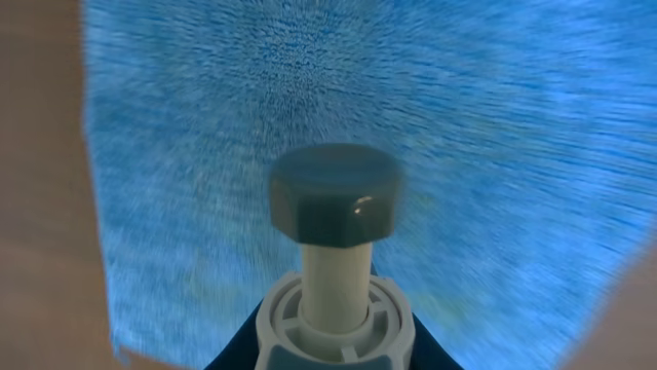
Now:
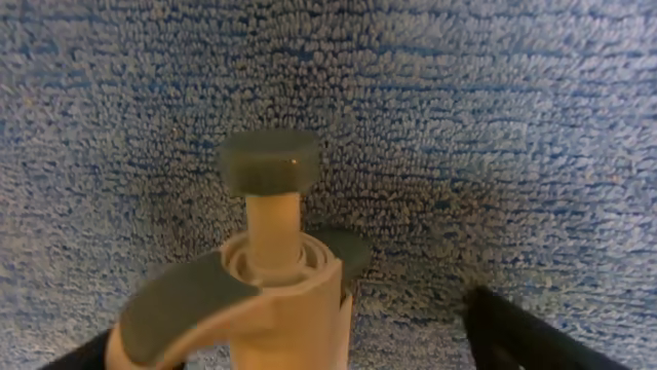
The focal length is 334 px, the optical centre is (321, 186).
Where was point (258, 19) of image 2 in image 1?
out of view
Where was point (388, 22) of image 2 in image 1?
out of view
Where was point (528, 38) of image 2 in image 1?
out of view
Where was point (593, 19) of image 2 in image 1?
out of view
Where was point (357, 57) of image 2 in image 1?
out of view
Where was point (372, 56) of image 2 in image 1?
out of view
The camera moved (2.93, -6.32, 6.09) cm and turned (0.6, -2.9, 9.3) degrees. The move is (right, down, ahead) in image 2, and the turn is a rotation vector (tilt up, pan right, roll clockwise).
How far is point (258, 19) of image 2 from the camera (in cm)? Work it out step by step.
Same point in image 1: out of view, so can't triangulate
Depth ≈ 7.4 cm
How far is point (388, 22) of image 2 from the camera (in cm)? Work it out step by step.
Same point in image 1: out of view, so can't triangulate
Depth ≈ 7.1 cm
